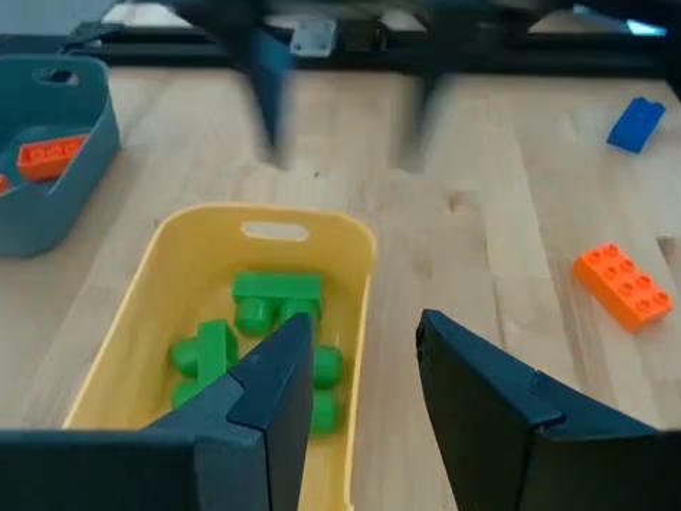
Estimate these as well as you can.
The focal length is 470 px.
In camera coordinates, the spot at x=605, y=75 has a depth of 56.4 centimetres.
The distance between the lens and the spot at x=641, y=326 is 34.2 centimetres.
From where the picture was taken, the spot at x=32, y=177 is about 43.5 centimetres away.
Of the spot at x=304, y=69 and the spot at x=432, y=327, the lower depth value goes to the spot at x=432, y=327.
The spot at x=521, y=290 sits 37.1 centimetres from the camera.
